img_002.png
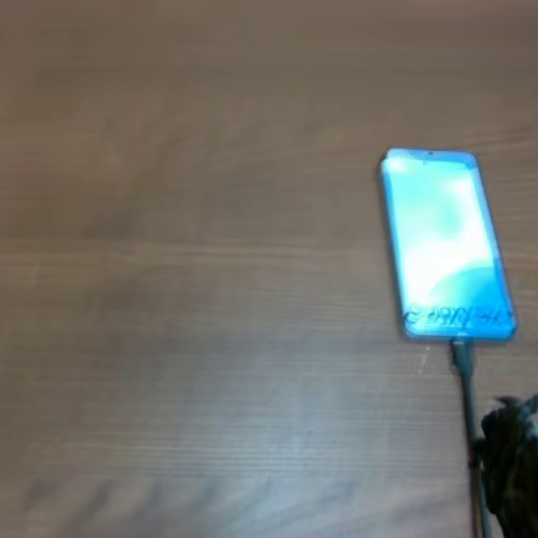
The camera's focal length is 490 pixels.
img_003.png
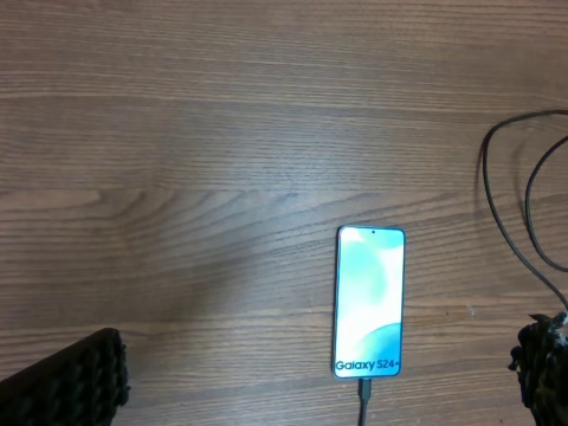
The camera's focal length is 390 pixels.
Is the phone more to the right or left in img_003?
right

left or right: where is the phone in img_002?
right

